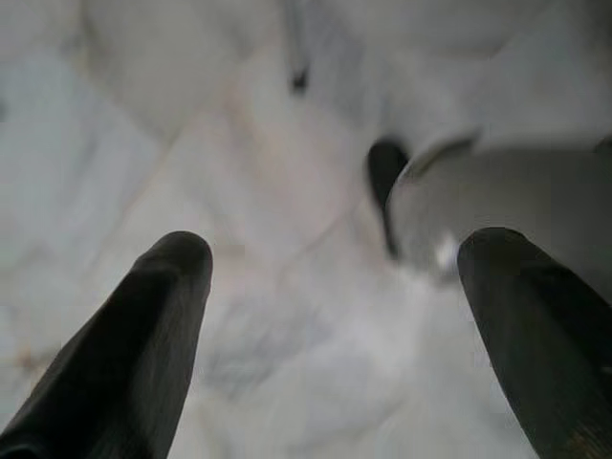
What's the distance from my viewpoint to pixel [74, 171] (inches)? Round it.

About 24 inches

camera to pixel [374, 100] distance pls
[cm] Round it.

About 54 centimeters

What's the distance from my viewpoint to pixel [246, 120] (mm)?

About 563 millimeters

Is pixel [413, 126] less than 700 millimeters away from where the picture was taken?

Yes

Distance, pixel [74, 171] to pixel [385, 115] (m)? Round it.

About 0.49 meters

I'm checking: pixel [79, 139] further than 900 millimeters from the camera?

No

